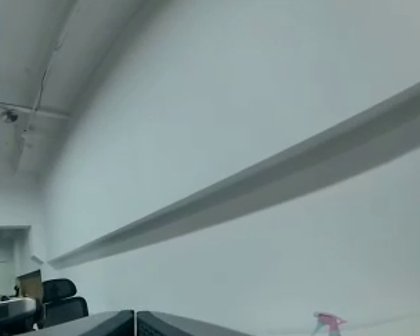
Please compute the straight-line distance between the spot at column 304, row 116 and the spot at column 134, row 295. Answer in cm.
Approx. 153.4 centimetres
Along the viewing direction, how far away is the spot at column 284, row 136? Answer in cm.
Approx. 82.3 centimetres
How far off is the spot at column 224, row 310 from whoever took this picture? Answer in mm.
Approx. 949 millimetres
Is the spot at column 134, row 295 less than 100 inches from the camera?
Yes
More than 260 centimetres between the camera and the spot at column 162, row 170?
No
